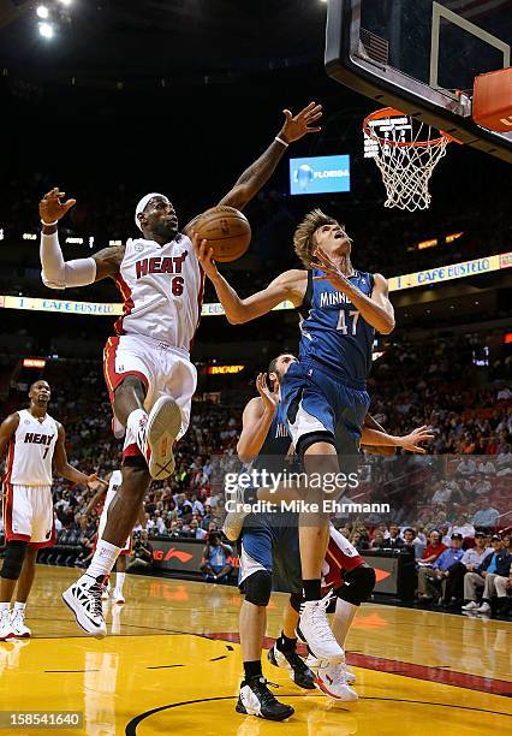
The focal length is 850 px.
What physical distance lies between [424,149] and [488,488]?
5354 mm

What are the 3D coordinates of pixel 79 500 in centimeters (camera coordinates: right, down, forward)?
(-445, 336, 2159)

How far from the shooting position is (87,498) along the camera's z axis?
71.2 ft

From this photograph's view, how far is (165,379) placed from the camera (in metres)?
4.57

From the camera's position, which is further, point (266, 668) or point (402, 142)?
point (402, 142)

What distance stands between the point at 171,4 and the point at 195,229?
2060 cm

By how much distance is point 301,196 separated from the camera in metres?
30.7

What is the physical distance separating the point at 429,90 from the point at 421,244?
831 inches

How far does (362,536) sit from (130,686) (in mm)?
8583

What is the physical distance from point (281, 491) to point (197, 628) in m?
3.58

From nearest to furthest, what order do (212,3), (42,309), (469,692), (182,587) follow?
(469,692)
(182,587)
(212,3)
(42,309)

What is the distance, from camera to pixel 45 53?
26.9 m

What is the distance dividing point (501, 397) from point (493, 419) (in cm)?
172

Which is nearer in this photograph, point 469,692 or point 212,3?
point 469,692

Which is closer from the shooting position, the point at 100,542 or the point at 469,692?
the point at 100,542

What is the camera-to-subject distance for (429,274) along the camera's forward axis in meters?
24.2

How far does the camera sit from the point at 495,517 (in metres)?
12.6

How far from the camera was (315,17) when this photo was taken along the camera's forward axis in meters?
23.8

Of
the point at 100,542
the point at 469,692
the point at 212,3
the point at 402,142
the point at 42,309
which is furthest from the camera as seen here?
the point at 42,309

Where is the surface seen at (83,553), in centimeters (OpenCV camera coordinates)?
(-372, 401, 1842)

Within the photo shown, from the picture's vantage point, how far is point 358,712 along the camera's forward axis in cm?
463

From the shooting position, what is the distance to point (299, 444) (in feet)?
15.5

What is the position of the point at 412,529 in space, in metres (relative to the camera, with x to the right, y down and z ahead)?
(2.43, 2.50, 13.22)
